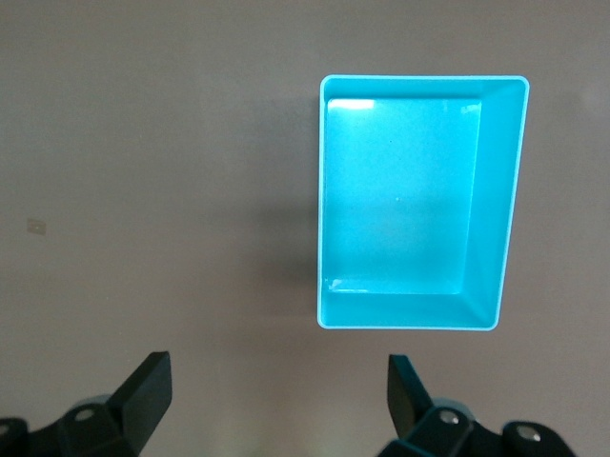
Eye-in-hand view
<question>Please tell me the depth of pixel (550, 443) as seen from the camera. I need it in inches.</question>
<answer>3.7</answer>
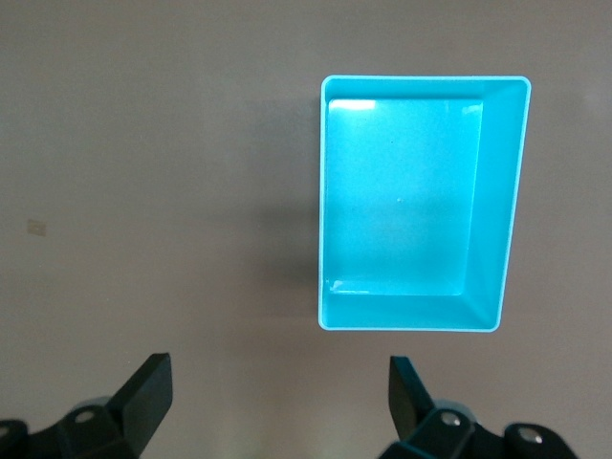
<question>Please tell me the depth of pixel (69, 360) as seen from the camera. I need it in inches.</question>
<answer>24.8</answer>
